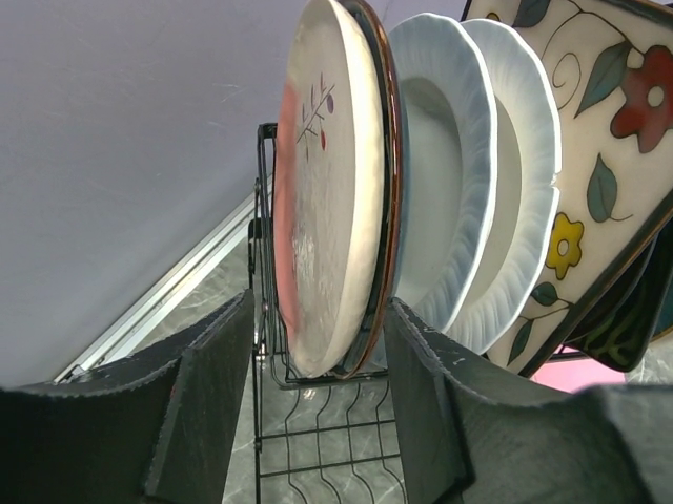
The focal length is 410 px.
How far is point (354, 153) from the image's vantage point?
151 millimetres

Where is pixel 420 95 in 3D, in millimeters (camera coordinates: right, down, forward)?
(52, -97, 249)

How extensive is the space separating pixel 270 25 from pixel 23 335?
1.224 ft

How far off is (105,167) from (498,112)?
29.4cm

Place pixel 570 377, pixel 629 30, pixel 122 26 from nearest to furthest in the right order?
pixel 629 30 < pixel 122 26 < pixel 570 377

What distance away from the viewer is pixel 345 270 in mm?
161

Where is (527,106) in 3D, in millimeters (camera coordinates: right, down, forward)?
(89, -69, 189)

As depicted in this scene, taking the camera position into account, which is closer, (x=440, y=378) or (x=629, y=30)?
(x=440, y=378)

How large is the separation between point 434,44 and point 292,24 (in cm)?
26.3

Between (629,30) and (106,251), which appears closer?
(629,30)

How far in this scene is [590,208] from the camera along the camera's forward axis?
0.20m

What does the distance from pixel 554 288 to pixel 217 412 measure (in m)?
0.19

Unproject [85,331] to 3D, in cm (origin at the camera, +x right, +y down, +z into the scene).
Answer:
(-28.6, 8.8, 46.9)

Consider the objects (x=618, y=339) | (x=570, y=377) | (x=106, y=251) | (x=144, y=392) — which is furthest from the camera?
(x=570, y=377)

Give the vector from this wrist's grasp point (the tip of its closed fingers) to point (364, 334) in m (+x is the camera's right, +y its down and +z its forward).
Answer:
(0.019, 0.017, 0.031)

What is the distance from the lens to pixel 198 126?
397 mm

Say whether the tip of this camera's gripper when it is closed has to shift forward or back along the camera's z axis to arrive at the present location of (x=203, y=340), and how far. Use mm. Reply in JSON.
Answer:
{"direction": "back", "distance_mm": 52}

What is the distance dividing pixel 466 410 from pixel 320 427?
1.445 feet

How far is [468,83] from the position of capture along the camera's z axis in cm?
18.3

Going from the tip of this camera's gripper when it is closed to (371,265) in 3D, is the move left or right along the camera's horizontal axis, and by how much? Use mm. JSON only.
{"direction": "right", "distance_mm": 20}

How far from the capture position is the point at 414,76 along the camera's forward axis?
0.24 m

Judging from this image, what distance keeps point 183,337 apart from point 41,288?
340 millimetres

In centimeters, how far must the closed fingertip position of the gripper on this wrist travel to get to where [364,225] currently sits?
3.3

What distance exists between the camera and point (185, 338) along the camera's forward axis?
0.10 metres

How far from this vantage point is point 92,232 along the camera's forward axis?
1.205 feet

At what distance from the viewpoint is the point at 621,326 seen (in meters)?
0.22

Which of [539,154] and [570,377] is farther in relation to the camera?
[570,377]
